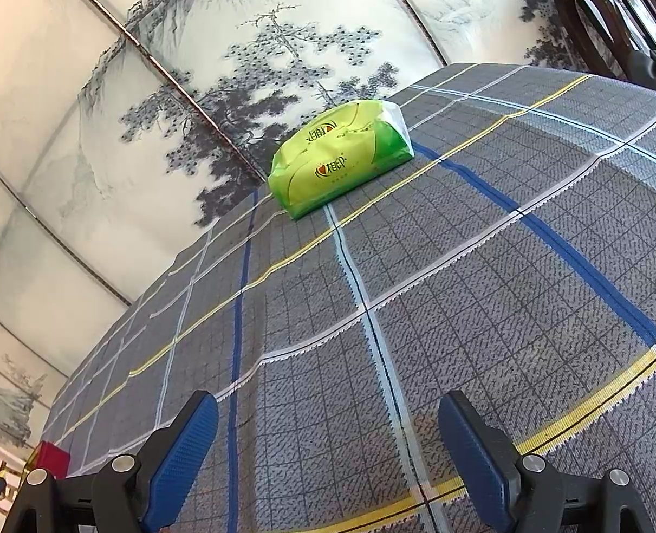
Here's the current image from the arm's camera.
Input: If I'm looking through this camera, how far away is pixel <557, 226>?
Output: ~14.1 centimeters
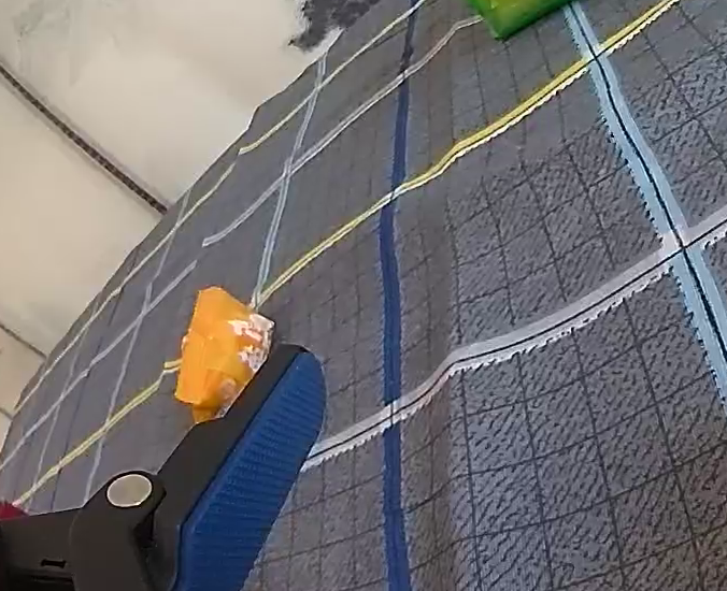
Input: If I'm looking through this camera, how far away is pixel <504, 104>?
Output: ~25.6 centimeters
